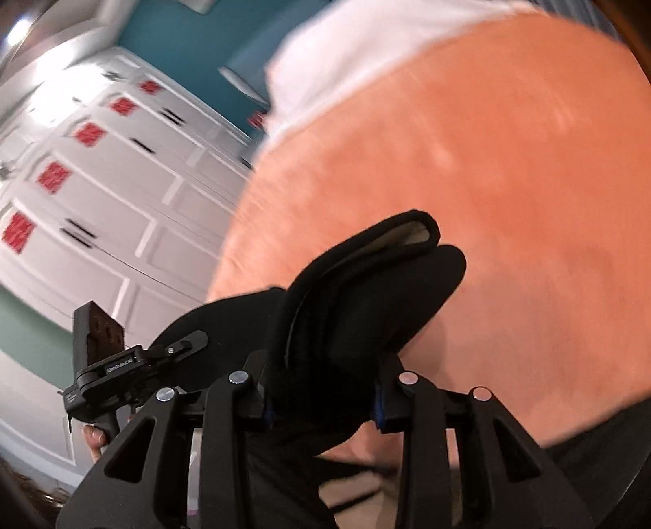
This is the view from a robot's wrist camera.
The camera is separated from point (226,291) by 26.6 inches.
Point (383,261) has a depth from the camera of 4.5 inches.
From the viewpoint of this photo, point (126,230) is 40.7 inches away.
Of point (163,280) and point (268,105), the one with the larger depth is point (268,105).
